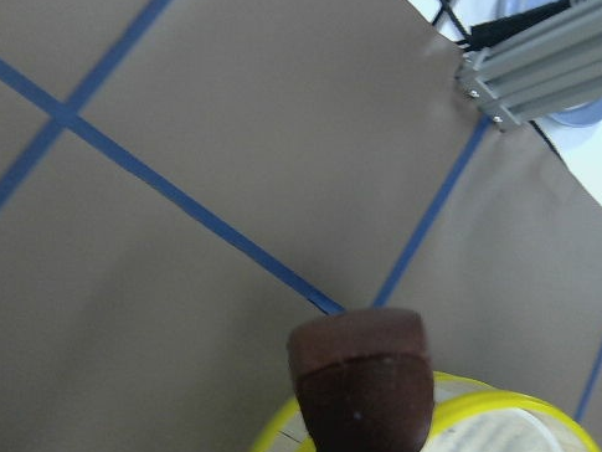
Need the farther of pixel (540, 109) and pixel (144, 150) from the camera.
pixel (540, 109)
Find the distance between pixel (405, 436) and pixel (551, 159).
47.1 centimeters
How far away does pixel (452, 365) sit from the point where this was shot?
46.4 centimeters
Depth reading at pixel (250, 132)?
38.9 centimeters
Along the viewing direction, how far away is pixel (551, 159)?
53.4 centimeters
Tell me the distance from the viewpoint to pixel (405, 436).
12.7 centimeters
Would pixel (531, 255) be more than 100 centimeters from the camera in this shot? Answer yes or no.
no
